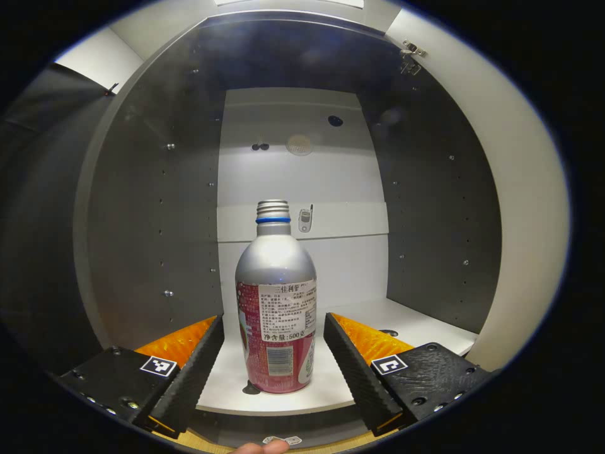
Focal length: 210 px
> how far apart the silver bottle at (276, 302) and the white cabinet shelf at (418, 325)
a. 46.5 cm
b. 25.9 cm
b
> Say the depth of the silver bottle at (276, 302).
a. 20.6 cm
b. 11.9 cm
b
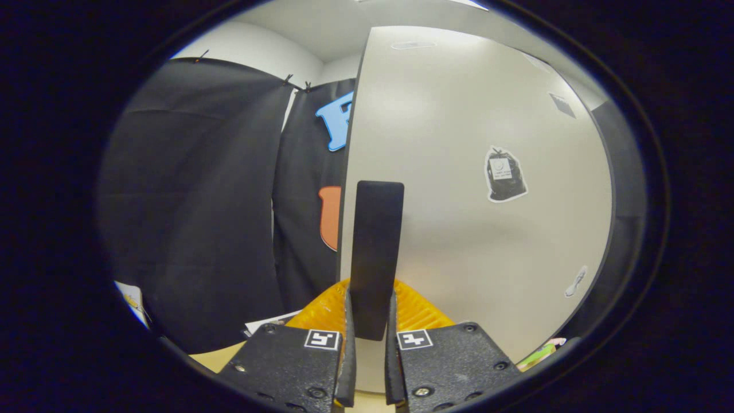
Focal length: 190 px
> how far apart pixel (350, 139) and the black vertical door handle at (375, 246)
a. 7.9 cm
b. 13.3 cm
b
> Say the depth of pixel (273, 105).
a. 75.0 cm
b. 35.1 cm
a
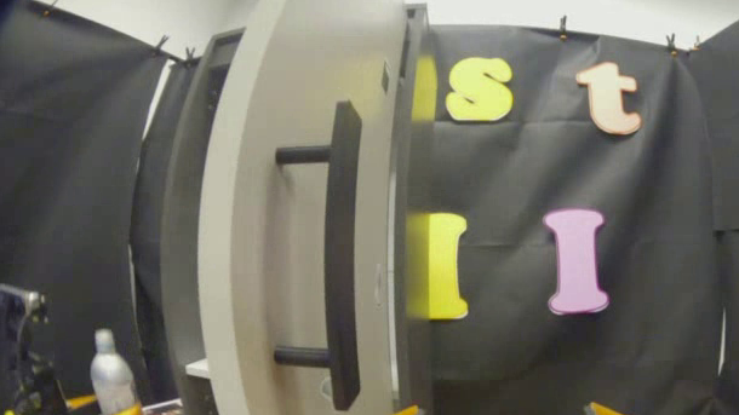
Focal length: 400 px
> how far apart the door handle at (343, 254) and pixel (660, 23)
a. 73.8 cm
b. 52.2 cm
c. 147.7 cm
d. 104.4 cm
c
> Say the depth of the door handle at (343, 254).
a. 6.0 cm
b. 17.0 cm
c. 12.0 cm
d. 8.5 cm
b
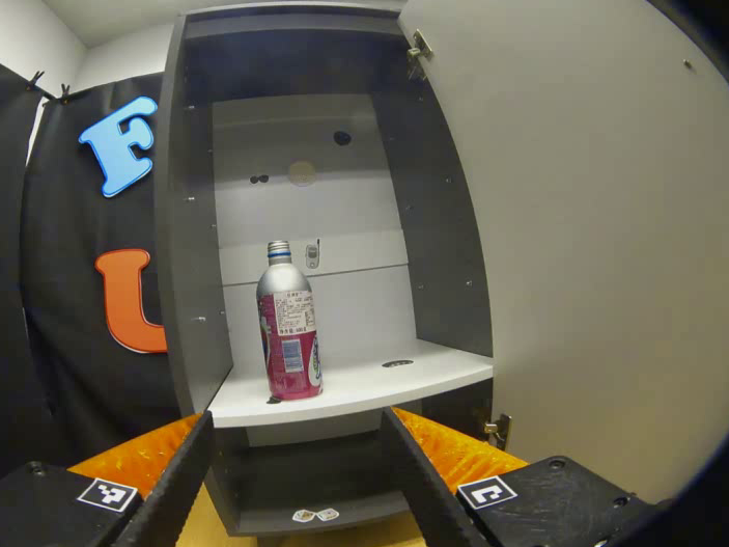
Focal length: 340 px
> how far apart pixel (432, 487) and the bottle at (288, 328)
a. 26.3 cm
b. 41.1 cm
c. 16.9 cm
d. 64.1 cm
a
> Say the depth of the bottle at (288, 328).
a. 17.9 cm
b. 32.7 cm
b
